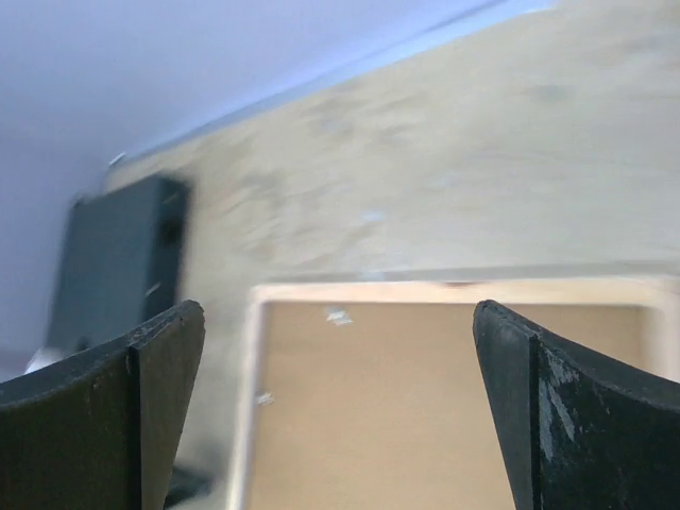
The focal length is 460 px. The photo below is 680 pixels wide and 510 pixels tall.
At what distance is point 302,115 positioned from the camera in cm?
47.4

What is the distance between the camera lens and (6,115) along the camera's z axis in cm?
68.4

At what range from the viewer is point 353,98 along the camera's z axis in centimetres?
43.2

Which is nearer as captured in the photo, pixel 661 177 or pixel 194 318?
pixel 194 318

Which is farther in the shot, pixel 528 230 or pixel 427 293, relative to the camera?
pixel 427 293

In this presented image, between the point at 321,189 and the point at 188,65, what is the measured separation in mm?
217

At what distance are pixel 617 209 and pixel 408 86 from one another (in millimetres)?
199

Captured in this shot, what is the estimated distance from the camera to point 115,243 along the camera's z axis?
60.0 cm

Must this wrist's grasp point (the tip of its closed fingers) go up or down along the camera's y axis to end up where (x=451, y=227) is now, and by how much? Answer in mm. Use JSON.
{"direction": "up", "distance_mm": 38}

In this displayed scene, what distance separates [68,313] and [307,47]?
1.643 feet

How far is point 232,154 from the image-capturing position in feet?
1.784

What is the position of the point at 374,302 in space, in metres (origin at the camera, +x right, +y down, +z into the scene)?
(0.027, 0.038, 0.366)

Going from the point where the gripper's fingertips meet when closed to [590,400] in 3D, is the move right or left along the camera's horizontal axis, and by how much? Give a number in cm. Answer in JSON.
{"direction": "right", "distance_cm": 4.4}

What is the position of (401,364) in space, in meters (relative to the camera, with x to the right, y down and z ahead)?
(0.045, 0.081, 0.340)

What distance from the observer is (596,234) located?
10.78 inches

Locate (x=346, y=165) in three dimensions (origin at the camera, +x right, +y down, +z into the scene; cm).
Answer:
(0.6, -8.1, 41.9)

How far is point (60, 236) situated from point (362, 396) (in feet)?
2.041

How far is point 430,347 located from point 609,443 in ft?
0.845

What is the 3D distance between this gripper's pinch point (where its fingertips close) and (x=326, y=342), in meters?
0.246

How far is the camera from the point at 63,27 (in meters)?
0.464

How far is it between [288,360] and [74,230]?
47.9cm

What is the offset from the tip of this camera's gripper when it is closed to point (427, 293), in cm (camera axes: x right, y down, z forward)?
(6.5, 1.1, 18.8)

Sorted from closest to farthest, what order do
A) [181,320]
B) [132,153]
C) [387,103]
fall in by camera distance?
1. [181,320]
2. [387,103]
3. [132,153]

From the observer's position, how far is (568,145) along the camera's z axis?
29.6 cm

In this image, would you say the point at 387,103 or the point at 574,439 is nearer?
the point at 574,439

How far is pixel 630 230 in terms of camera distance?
26.3 centimetres

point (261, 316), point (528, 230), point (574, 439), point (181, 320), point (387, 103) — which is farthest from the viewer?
point (261, 316)
